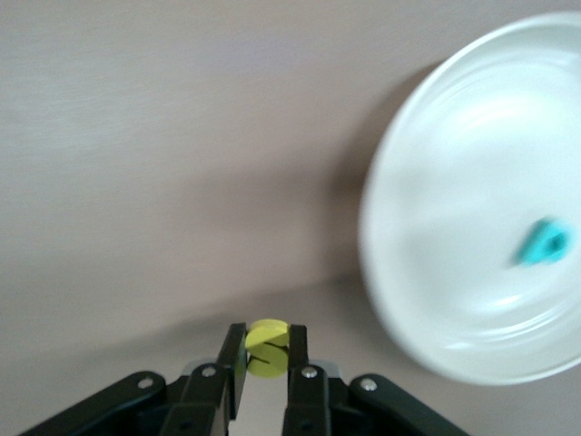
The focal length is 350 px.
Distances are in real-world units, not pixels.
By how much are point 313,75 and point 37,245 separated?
16.6cm

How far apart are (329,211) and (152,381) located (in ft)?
0.39

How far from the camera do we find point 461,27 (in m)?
0.19

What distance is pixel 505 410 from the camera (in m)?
0.24

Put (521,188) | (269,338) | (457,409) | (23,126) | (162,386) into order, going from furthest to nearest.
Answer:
(457,409) > (521,188) > (23,126) > (269,338) > (162,386)

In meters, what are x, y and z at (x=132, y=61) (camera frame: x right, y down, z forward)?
(-0.077, -0.076, 0.168)

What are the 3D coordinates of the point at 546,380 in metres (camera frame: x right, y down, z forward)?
(0.174, 0.110, 0.238)

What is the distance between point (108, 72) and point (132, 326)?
13.2cm

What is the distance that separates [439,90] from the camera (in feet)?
0.58

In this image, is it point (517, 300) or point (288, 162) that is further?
point (517, 300)

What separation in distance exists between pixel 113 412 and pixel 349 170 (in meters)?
0.15

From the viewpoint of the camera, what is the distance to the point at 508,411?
23.9 cm

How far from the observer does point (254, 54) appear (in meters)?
0.17

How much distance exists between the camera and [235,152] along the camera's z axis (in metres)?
0.18

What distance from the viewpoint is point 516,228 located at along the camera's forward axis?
21.0cm

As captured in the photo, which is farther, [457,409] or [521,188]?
[457,409]

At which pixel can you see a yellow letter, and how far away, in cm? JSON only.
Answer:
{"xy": [269, 348], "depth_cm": 14.6}

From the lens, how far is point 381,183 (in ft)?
0.58
